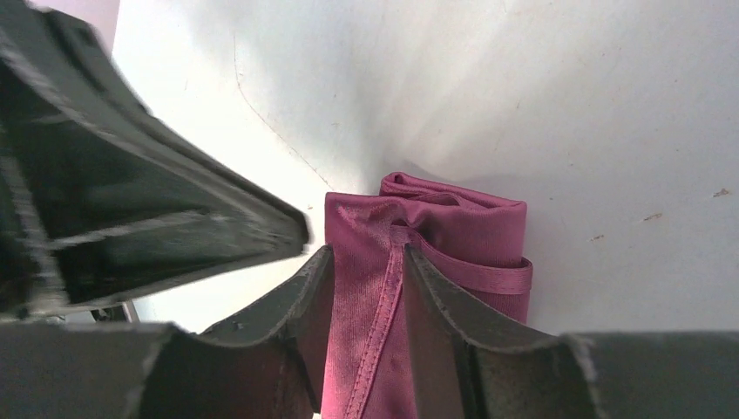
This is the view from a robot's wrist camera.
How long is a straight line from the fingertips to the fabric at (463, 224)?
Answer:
Roughly 42 millimetres.
